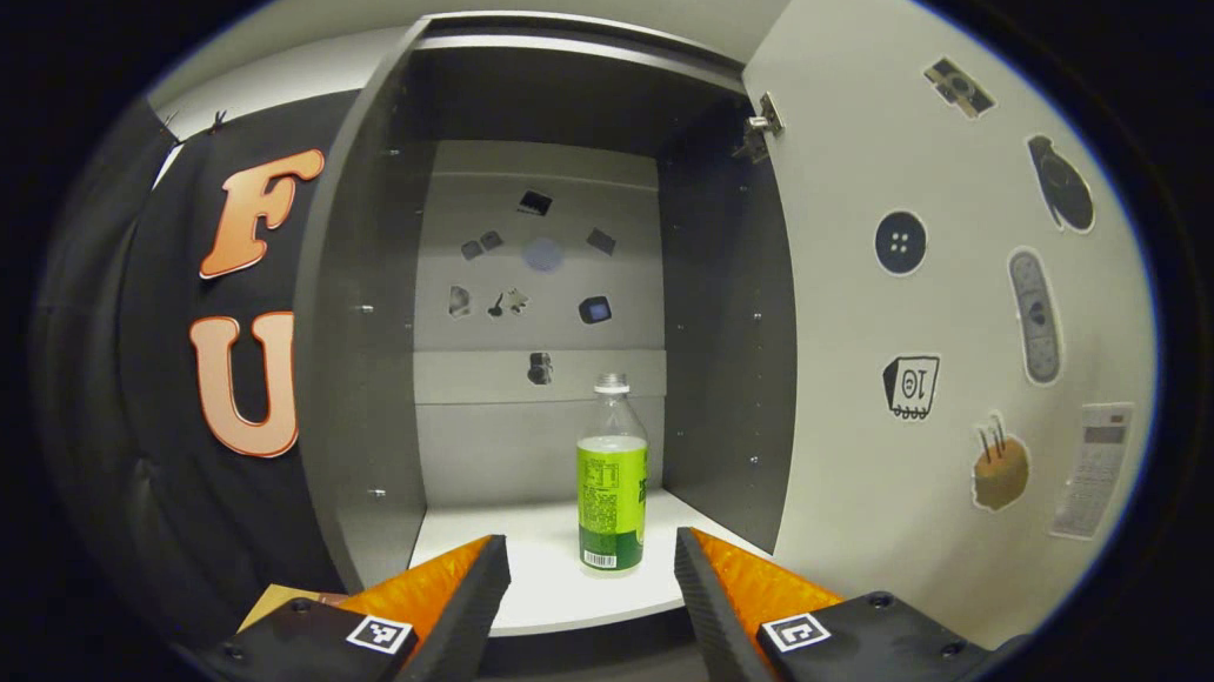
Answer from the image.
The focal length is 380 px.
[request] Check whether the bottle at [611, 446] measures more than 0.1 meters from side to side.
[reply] No.
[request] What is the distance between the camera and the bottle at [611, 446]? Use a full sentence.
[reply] In this image, the depth of the bottle at [611, 446] is roughly 12 inches.
